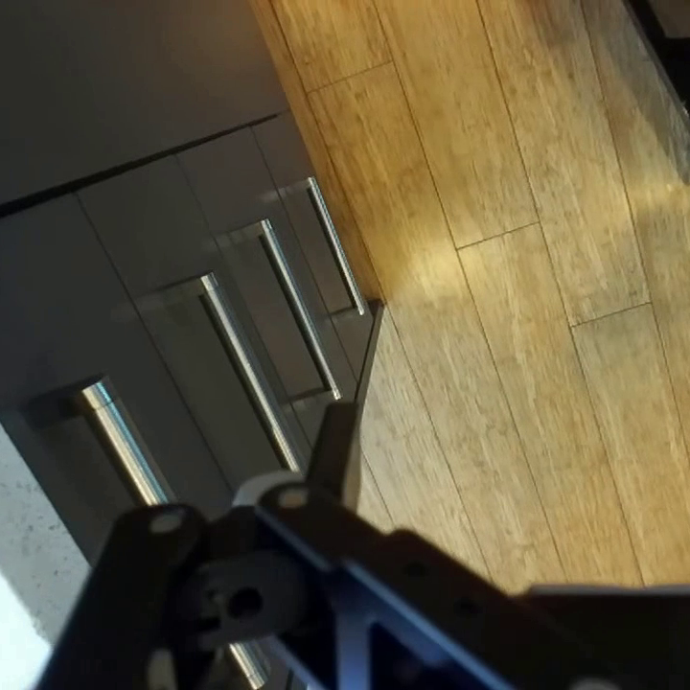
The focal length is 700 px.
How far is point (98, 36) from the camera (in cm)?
45.4
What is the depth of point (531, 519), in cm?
130.5
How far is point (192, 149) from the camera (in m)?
0.553
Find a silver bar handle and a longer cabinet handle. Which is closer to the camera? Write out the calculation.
Silver bar handle: pixel (312, 183), depth ≈ 79.0 cm
Longer cabinet handle: pixel (269, 238), depth ≈ 57.8 cm
Depths: 57.8 < 79.0
Closer: longer cabinet handle
